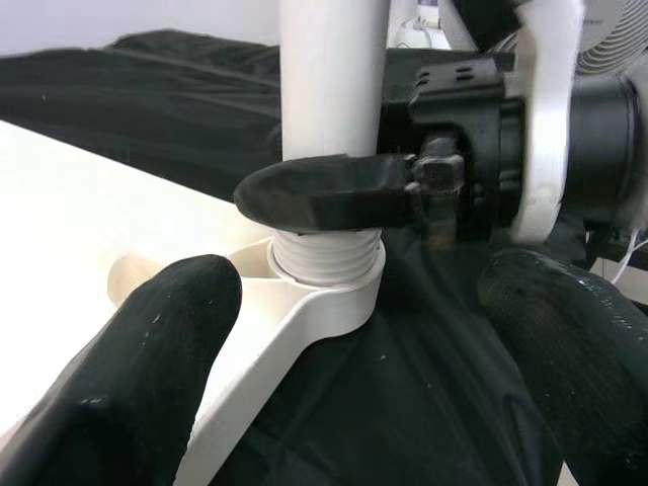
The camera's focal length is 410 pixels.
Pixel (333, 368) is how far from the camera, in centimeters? About 18.7 centimeters
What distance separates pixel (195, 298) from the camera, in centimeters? About 7.7 centimeters
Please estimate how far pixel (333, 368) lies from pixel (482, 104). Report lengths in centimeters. About 12.5 centimeters
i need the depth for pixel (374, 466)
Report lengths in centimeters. About 15.4 centimeters
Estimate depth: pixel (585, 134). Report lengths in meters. About 0.122 meters
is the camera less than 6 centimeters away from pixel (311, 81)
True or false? False
